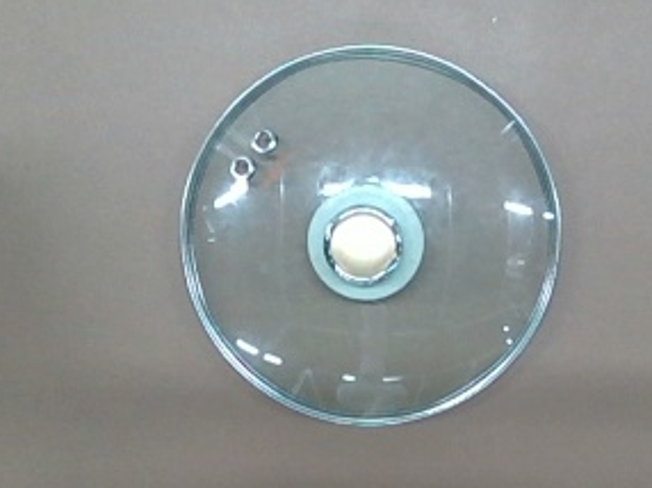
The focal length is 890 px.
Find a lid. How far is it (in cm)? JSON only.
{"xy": [372, 215], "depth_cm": 51.2}
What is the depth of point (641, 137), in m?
0.552
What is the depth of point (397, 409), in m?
0.578
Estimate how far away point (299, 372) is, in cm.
57.6
